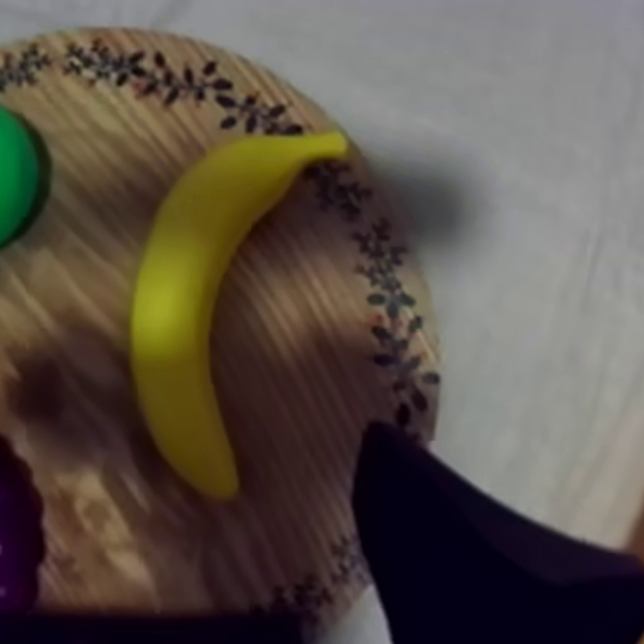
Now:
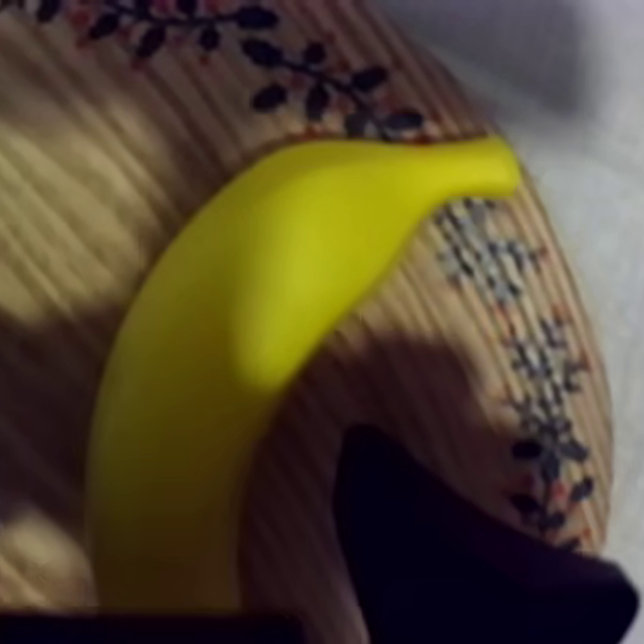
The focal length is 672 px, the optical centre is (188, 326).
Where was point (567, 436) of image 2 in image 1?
[399, 291]
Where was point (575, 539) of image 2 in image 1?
[417, 358]
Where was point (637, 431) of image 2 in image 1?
[459, 305]
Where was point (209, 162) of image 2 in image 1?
[198, 154]
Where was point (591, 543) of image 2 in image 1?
[428, 362]
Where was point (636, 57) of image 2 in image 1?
[436, 95]
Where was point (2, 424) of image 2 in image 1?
[81, 295]
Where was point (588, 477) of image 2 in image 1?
[417, 316]
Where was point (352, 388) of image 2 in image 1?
[273, 267]
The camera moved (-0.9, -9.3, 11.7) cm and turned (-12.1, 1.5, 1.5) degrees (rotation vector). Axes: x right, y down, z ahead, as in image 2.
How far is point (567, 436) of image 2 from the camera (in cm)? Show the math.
Same point in image 1: (399, 291)
Lens distortion: too large to triangulate
Depth by eye ≈ 13.1 cm
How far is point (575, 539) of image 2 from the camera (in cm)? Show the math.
Same point in image 1: (417, 358)
Lens distortion: too large to triangulate
Depth by eye ≈ 13.5 cm
